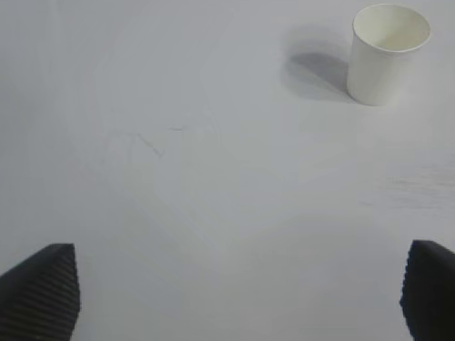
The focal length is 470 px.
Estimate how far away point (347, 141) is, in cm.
47.5
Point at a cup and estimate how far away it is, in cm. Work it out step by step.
Location: (390, 31)
Opposite edges: (383, 103), (394, 5)
Apparent span = √((394 - 383)² + (103 - 5)²) = 99 px
Physical span ≈ 10.0 cm
Depth = focal length × physical span / apparent span = 470 × 10.0 / 99 = 47.5 cm
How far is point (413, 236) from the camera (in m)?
0.409
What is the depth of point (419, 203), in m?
0.430
